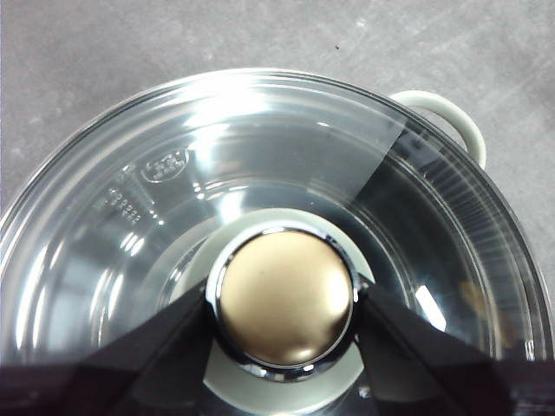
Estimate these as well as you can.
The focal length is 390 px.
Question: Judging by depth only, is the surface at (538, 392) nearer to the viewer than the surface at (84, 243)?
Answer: Yes.

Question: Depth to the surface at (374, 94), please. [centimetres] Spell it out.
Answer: Twenty-one centimetres.

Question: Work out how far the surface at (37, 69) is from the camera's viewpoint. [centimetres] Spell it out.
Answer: Thirty-five centimetres.

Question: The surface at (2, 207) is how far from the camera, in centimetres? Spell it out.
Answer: Thirty-one centimetres.

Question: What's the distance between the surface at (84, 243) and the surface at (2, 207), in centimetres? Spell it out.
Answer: Seventeen centimetres.

